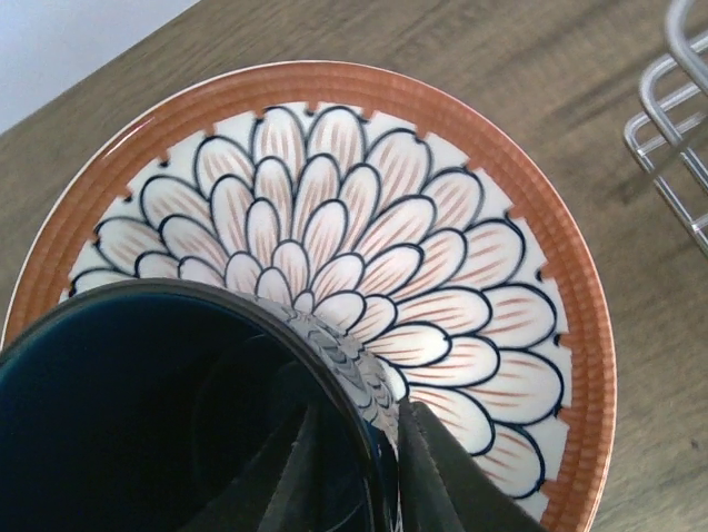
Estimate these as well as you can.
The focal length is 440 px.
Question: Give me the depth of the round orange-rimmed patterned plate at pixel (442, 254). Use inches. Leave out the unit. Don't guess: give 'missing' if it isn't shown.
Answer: 6.2

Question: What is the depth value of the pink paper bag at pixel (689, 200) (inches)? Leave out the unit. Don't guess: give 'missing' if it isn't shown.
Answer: missing

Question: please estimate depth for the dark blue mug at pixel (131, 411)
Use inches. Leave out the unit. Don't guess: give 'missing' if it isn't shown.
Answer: 4.5

